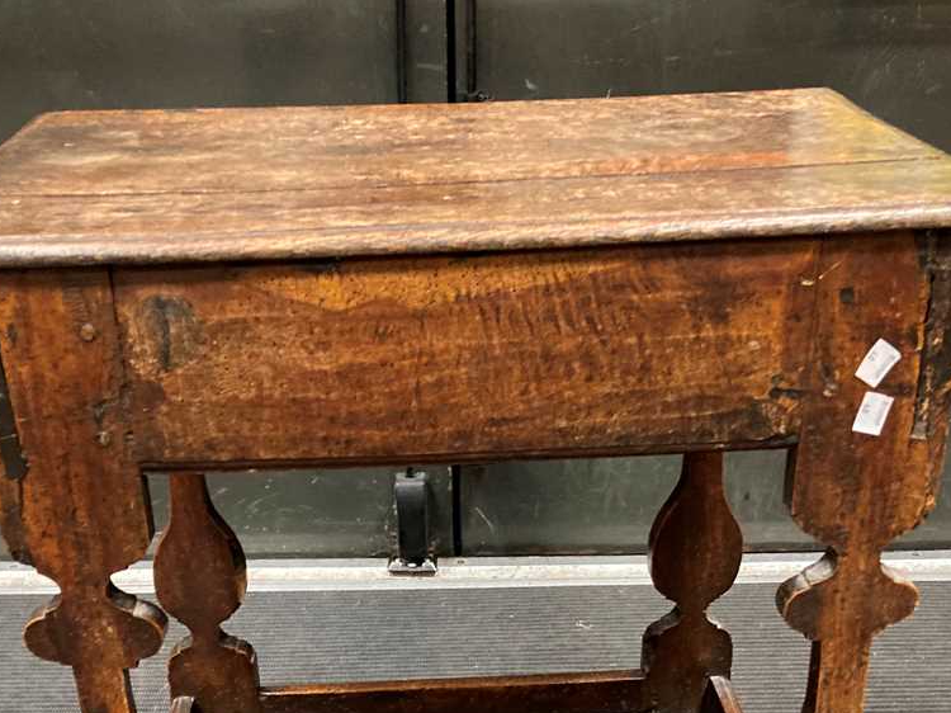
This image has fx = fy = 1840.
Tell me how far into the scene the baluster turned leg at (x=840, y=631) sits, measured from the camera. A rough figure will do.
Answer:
About 0.93 metres
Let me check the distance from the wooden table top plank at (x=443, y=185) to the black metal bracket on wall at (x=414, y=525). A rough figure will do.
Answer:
About 0.68 metres
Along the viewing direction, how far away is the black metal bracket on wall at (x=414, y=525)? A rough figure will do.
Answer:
About 1.56 metres
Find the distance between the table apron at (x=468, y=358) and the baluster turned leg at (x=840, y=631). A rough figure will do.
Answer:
About 0.24 metres
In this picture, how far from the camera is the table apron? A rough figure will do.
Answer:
About 0.85 metres
